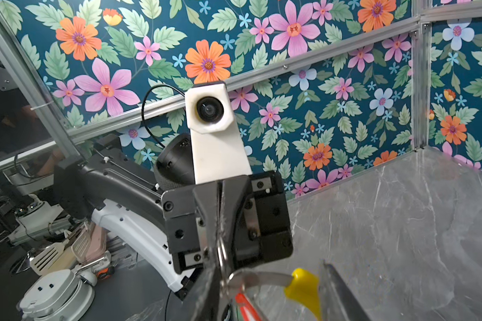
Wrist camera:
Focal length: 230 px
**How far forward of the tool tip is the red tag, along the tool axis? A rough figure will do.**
1 centimetre.

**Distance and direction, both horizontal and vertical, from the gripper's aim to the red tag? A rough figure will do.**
1 centimetre left and 4 centimetres down.

